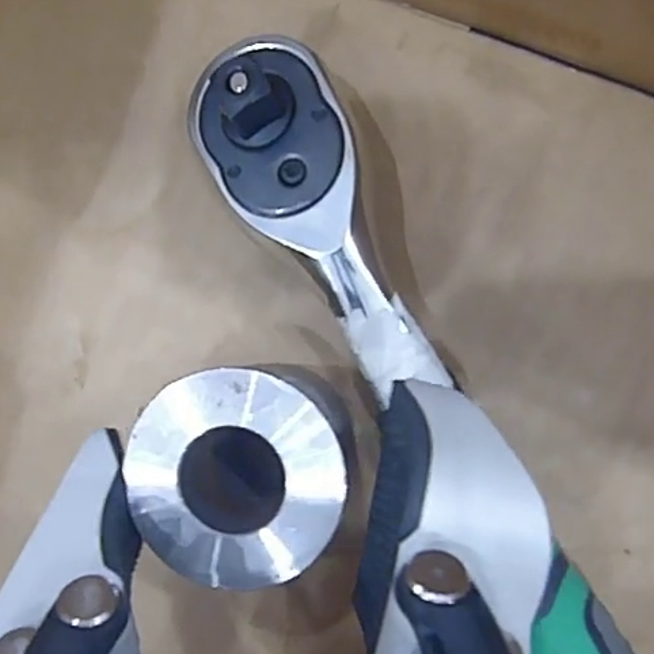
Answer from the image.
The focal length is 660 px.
the silver disc est. width (centimetres): 3.7
